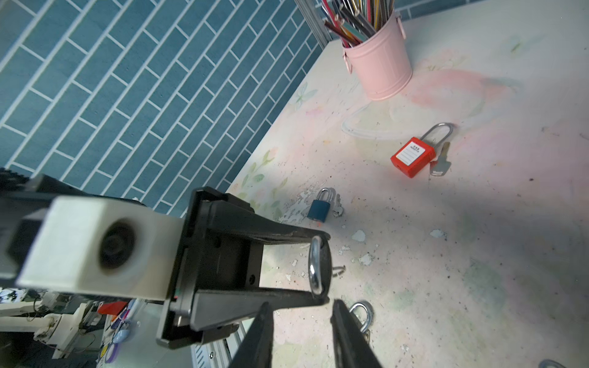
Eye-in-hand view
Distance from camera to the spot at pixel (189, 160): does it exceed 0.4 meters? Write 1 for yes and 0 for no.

1

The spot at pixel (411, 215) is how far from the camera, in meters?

about 0.284 meters

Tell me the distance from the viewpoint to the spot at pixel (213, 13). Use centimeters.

about 56.3 centimeters

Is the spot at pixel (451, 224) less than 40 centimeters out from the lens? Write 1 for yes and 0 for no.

1

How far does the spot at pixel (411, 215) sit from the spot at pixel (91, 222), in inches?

about 12.2 inches

